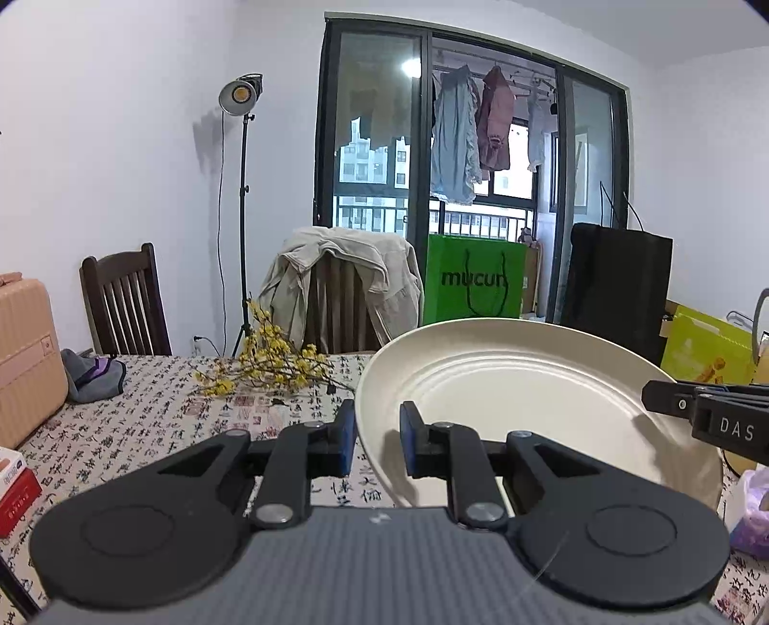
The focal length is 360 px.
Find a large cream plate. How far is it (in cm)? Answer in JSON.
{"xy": [495, 376], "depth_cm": 21.5}
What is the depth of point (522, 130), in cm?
322.3
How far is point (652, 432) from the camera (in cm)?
16.7
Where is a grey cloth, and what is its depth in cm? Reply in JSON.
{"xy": [94, 378], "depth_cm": 56.2}
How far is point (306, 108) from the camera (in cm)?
180.7
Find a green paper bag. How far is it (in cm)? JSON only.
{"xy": [474, 276], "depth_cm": 65.0}
